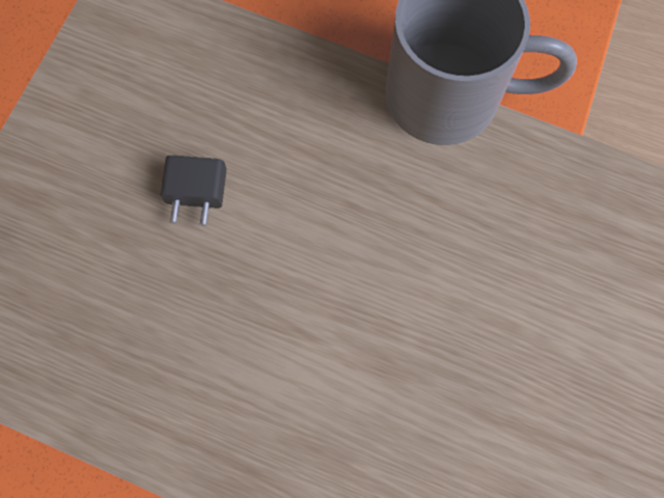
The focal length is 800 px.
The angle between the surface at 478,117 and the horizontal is 90 deg.
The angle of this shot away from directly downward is 16 deg.
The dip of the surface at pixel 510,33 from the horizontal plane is 90 deg.
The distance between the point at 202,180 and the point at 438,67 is 7.0 inches.
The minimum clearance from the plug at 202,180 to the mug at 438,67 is 4.5 inches.
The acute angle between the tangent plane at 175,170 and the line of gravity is 90 deg.
